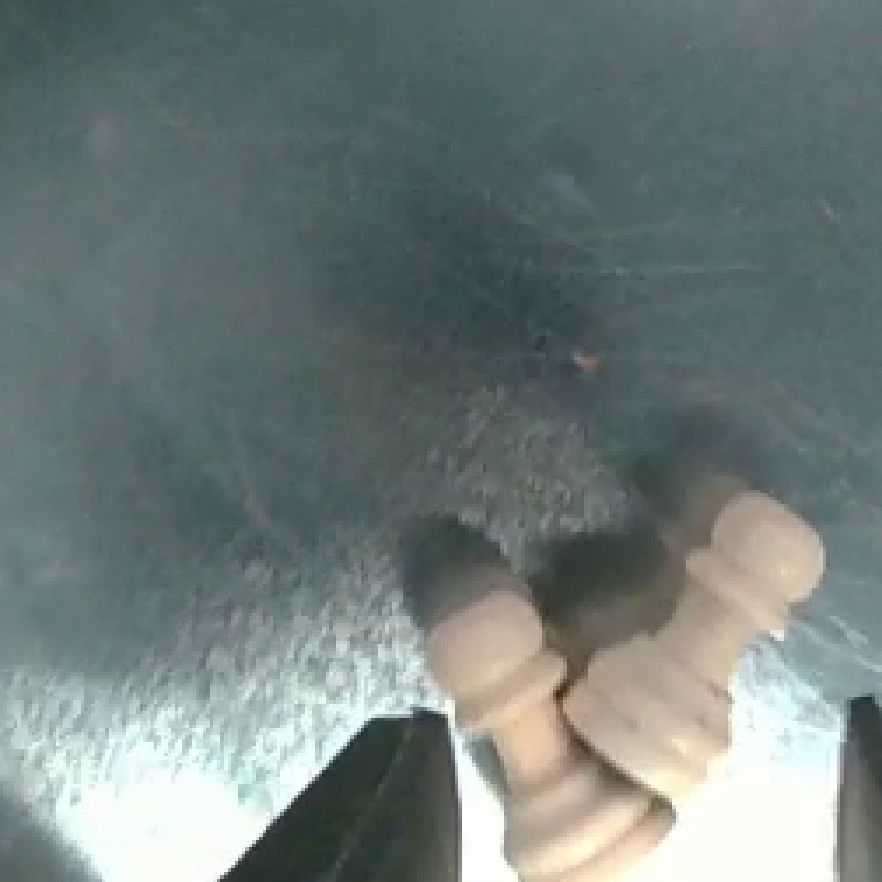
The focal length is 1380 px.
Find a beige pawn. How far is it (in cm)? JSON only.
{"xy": [649, 708], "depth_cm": 12.7}
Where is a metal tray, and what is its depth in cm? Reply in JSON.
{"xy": [299, 1], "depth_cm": 13.4}
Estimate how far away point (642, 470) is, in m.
0.138
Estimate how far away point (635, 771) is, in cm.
12.5
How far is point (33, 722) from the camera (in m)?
0.131
